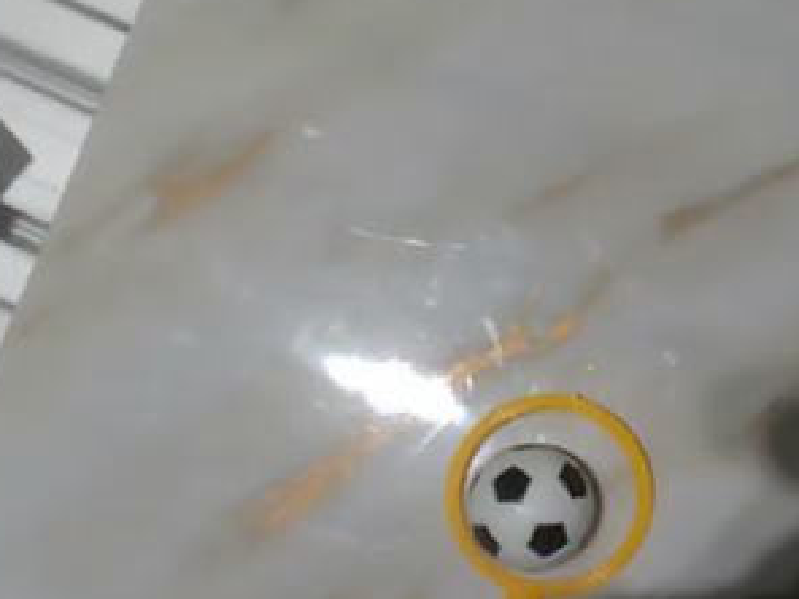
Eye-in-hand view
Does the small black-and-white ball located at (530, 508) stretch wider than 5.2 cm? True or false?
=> false
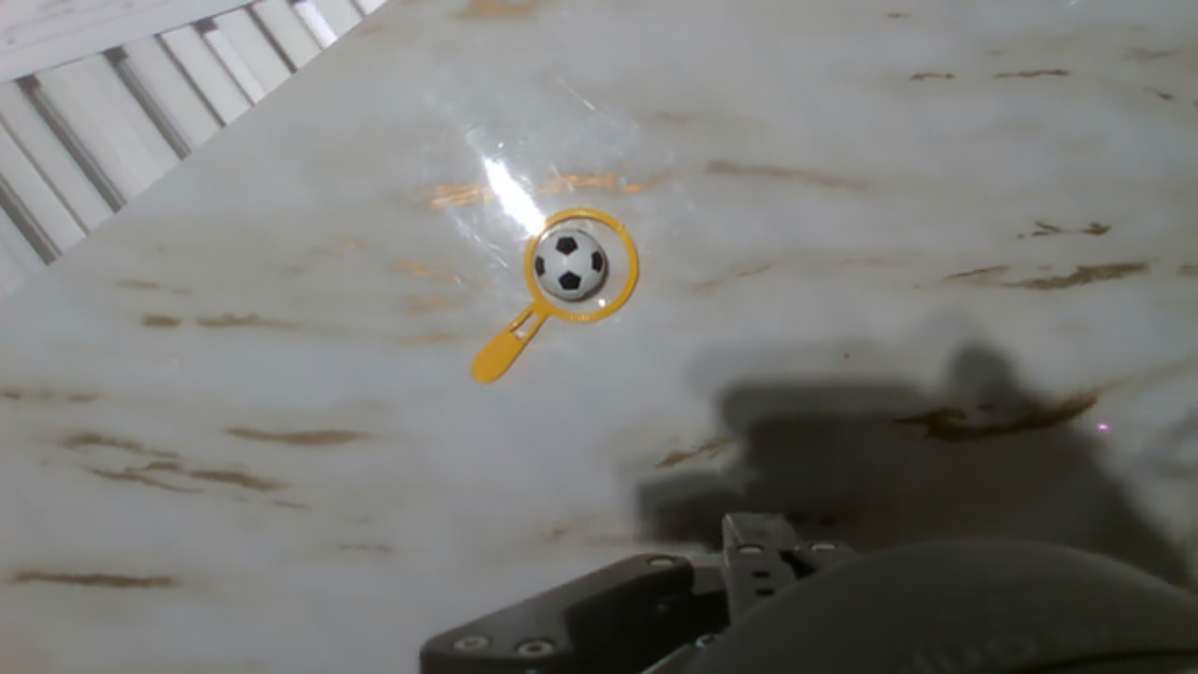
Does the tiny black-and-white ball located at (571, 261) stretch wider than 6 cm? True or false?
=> false
